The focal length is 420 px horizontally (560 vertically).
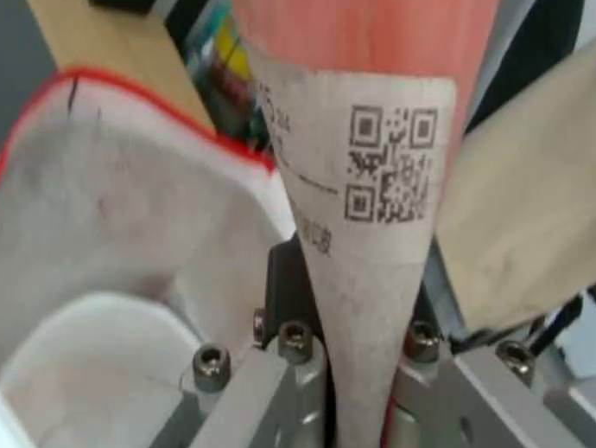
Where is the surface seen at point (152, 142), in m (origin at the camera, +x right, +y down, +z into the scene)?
(-0.106, -0.045, 0.307)

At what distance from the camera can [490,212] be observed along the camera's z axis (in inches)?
34.00

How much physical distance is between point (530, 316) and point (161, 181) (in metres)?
0.835

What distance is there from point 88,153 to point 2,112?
0.293 meters

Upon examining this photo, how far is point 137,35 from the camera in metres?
0.705

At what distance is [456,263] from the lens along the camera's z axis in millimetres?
908

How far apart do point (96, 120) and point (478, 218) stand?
2.591 ft

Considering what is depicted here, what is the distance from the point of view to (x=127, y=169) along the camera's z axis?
1.039 feet

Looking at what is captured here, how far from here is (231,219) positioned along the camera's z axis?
0.351m

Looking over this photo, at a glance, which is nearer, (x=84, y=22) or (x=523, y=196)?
(x=84, y=22)

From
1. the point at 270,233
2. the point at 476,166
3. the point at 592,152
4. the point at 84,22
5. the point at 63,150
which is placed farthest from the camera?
the point at 476,166

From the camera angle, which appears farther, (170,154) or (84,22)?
(84,22)

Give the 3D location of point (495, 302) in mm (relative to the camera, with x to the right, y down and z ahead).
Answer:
(425, 126, 894)

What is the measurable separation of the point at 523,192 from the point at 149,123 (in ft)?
2.522

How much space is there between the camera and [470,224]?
2.907ft

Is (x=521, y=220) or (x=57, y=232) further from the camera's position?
(x=521, y=220)

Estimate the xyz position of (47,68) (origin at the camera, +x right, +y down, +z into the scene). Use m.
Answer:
(-0.334, -0.155, 0.555)

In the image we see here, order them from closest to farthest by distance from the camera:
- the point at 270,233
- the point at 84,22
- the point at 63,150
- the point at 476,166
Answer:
the point at 63,150
the point at 270,233
the point at 84,22
the point at 476,166

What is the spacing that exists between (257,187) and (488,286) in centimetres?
71.5

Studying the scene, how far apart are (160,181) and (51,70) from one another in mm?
341

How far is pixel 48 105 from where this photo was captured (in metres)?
0.248

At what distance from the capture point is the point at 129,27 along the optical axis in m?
0.705

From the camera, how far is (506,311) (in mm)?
896
